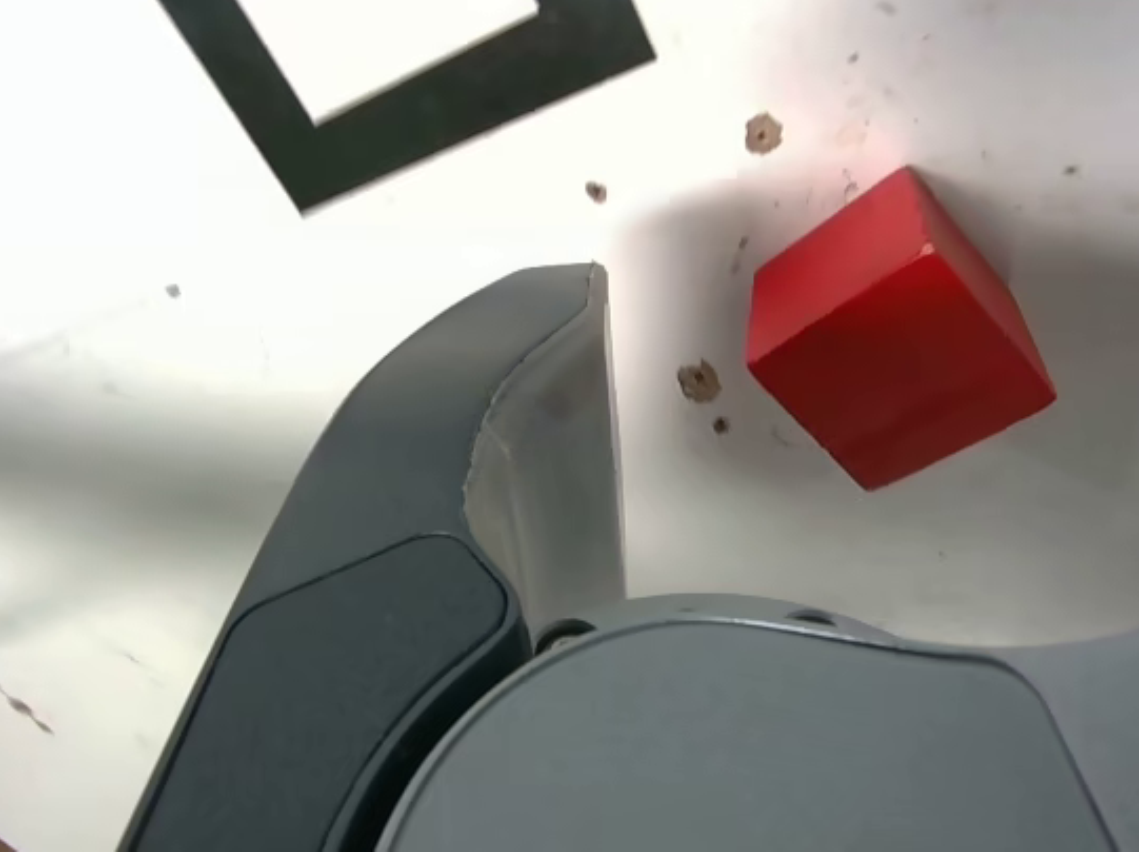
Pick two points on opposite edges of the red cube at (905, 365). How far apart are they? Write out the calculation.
True size ≈ 5.3 cm
Endpoints: (809, 233), (964, 446)
Apparent size = sqrt((964 - 809)^2 + (446 - 233)^2) = 263 px
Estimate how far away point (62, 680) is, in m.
0.374
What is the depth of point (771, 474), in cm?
22.0
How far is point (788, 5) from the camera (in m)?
0.156
